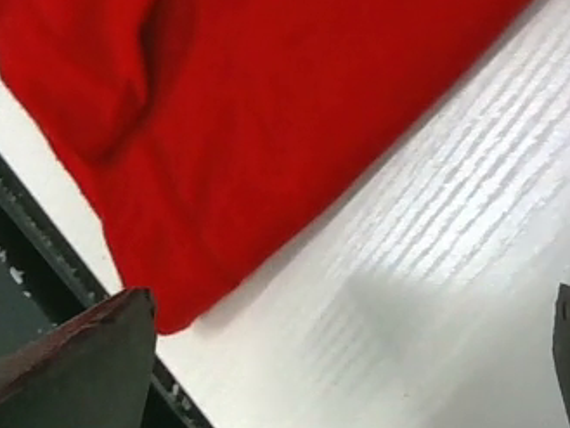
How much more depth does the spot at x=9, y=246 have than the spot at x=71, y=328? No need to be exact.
Estimated 0.13m.

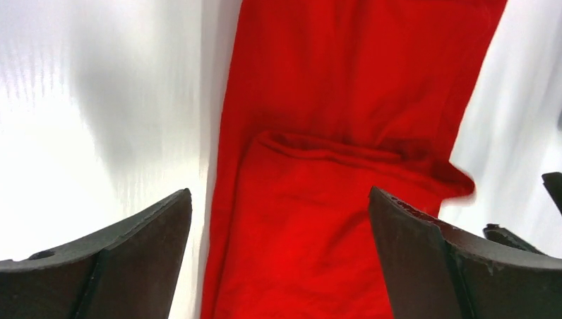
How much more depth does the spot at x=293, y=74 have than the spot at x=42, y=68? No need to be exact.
Estimated 0.04m.

